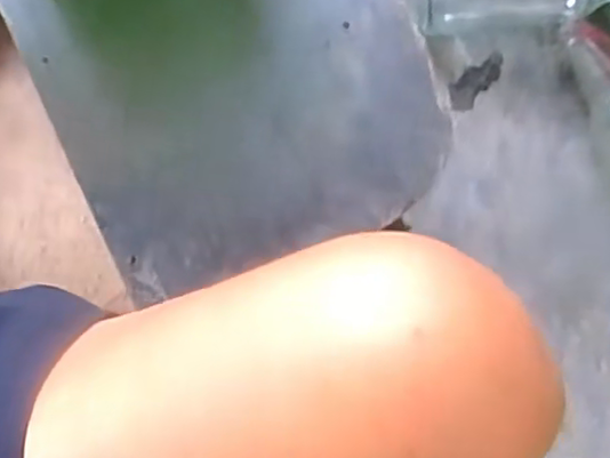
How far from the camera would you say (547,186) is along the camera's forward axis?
0.803 metres

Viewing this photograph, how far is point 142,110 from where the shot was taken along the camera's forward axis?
0.550m

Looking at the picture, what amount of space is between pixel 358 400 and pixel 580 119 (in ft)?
2.225

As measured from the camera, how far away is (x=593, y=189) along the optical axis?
0.805m

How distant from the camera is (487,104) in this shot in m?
0.807

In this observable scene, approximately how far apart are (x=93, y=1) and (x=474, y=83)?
42.5cm

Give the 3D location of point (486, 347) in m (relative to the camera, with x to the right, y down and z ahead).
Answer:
(0.055, 0.037, 0.231)

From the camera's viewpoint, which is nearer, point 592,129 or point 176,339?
point 176,339

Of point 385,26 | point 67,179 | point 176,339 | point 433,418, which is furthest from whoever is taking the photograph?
point 67,179

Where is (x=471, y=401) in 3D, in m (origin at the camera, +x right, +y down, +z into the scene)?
(0.048, 0.051, 0.222)

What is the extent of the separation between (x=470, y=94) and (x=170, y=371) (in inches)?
24.56

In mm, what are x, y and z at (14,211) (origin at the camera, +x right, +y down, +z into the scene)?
(-299, -18, 710)

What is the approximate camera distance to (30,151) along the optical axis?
71.8 centimetres

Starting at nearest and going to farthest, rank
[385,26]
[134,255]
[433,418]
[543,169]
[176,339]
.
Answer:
[433,418], [176,339], [134,255], [385,26], [543,169]

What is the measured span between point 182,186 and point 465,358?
0.347 metres

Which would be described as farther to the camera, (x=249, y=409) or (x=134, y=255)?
(x=134, y=255)

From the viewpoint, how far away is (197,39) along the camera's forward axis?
573 mm

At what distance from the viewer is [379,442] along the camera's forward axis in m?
0.221

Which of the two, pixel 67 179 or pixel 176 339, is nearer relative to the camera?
pixel 176 339

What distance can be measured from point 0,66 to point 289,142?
0.376 metres

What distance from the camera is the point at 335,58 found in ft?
1.913

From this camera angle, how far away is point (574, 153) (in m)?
0.813

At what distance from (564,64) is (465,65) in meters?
0.106
